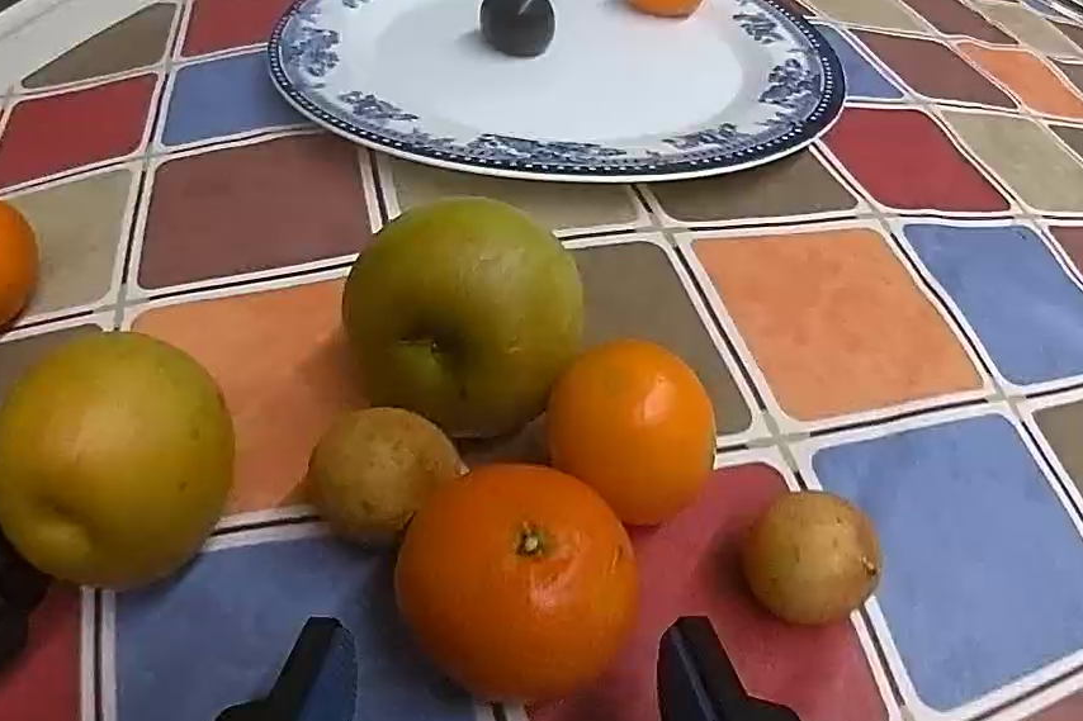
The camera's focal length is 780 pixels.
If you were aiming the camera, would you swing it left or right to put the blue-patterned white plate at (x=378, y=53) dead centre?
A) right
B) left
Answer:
B
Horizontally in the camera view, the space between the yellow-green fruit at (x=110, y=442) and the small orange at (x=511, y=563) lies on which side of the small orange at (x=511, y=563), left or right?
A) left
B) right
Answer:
A
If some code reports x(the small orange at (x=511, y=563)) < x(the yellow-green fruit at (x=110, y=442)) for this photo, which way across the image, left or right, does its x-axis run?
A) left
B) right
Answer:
A
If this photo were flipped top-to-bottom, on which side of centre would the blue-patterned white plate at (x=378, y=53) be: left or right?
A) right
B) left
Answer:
B
